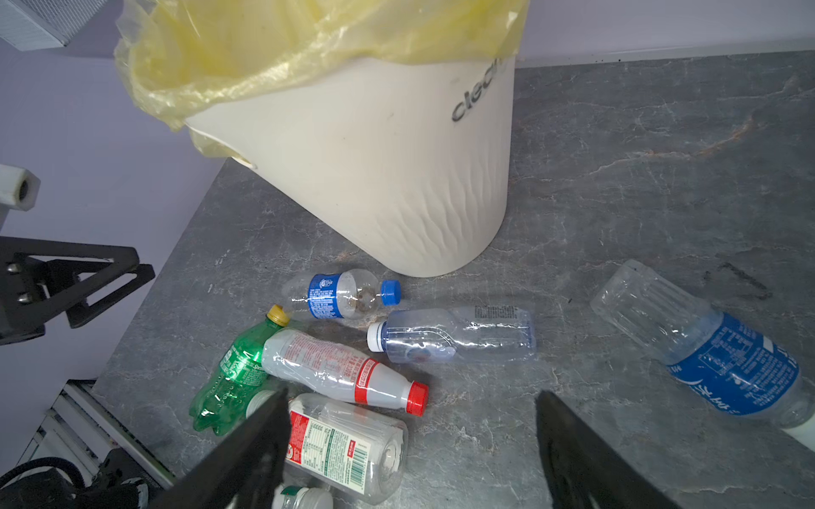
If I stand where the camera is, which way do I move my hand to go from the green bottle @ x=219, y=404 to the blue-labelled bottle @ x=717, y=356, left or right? Right
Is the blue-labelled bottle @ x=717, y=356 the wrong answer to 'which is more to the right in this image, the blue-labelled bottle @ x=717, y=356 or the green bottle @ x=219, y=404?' No
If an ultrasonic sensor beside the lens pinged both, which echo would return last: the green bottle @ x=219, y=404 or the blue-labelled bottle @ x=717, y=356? The green bottle
